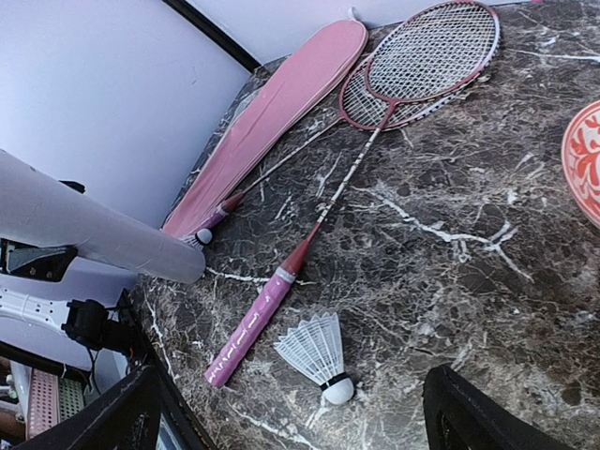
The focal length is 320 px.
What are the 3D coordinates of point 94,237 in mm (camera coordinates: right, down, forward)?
(-192, 12, 274)

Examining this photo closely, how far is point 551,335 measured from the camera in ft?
0.55

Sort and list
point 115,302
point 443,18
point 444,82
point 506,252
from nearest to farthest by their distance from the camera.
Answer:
1. point 506,252
2. point 444,82
3. point 443,18
4. point 115,302

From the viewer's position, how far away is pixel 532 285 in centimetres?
19.5

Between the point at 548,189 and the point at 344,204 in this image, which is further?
the point at 344,204

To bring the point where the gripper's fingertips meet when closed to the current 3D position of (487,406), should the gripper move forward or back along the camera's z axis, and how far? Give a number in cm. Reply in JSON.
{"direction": "back", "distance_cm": 3.0}

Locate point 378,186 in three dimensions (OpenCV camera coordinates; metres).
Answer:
(0.097, -0.044, 0.348)

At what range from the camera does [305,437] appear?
26.3cm

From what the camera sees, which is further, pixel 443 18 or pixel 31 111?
pixel 31 111

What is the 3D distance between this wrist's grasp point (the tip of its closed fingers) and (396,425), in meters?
0.19

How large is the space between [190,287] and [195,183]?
242mm

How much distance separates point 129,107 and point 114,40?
18.4 cm

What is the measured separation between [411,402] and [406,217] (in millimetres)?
175

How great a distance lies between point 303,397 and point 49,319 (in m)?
0.50

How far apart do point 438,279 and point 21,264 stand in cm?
38.3

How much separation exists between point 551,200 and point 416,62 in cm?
27.7

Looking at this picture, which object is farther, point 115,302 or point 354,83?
point 115,302

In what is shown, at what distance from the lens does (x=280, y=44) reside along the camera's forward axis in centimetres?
73.5

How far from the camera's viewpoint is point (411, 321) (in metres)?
0.26

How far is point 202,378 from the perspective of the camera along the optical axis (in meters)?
0.40

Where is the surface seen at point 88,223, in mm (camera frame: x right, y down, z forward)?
(-193, -2, 265)

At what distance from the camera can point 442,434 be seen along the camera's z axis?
0.08 m

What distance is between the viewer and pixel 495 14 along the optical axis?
309 mm

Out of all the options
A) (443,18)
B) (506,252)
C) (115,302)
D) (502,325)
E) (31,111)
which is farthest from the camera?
(115,302)

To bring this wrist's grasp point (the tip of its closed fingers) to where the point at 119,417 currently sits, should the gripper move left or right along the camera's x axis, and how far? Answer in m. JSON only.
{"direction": "left", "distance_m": 0.046}

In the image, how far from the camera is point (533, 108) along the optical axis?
0.24 m

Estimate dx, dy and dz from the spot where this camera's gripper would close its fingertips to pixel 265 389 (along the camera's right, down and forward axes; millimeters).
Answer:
(-28, 129, 230)
